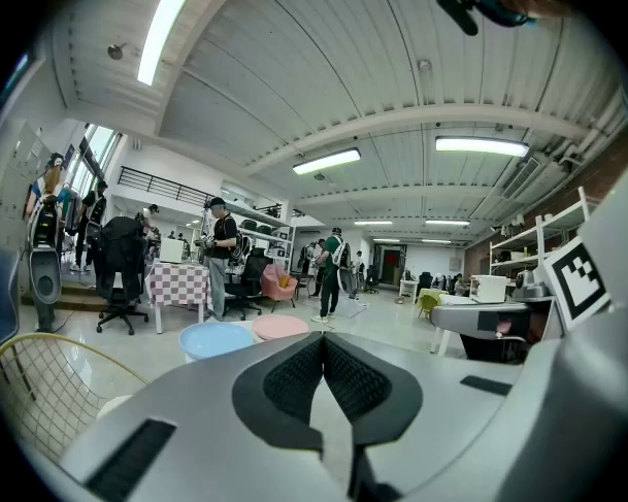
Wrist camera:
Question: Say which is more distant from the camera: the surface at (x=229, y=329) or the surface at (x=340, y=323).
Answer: The surface at (x=340, y=323)

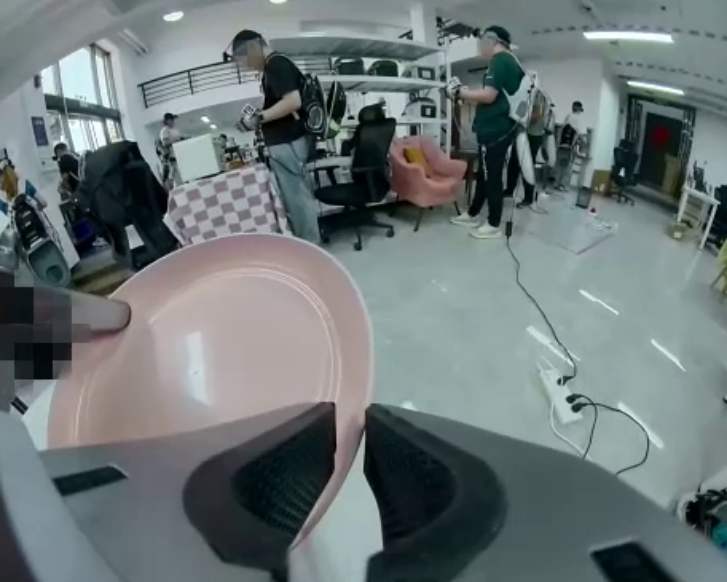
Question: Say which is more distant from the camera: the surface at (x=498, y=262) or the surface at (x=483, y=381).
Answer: The surface at (x=498, y=262)

